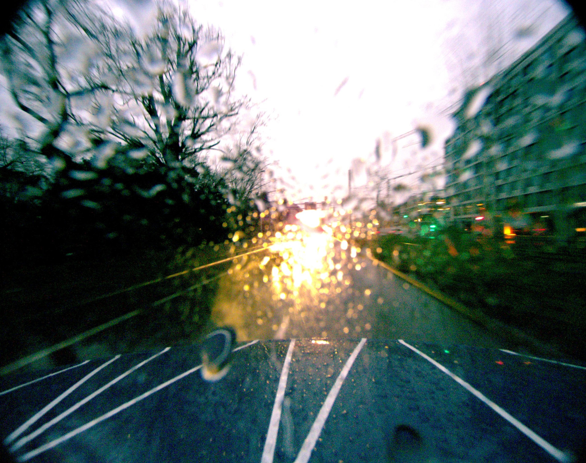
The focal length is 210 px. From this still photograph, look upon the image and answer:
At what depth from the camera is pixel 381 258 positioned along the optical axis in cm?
1010

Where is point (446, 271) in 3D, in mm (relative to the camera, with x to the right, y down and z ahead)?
(5210, 1355, 7087)

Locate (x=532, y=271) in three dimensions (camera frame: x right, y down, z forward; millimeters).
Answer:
(7517, 1260, 6536)

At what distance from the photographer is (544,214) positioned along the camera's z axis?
36.3 meters

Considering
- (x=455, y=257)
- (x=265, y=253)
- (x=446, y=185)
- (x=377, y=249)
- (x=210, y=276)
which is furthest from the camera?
(x=446, y=185)

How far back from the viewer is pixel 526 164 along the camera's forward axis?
1483 inches

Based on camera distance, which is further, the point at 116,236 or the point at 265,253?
the point at 265,253

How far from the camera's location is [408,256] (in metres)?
11.2

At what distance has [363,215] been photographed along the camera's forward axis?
80.6 feet

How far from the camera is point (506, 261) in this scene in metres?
8.60

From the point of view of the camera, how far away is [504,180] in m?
41.5

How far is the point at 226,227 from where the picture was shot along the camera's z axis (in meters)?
17.4

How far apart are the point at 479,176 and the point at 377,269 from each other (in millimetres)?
62080

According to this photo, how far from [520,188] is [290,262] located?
4994 cm

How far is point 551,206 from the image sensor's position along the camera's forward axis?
3280 centimetres

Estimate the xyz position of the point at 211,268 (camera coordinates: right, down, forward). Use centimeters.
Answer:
(-498, 227, 1276)

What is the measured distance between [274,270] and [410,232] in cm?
7969

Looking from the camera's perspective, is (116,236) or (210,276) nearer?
(116,236)

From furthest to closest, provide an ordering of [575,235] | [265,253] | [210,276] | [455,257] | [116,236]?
1. [575,235]
2. [265,253]
3. [210,276]
4. [455,257]
5. [116,236]

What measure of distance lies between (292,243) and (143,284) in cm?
786

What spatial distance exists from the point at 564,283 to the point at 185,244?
14811 mm

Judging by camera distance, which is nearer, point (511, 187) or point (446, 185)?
point (511, 187)

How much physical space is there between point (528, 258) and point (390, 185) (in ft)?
26.4
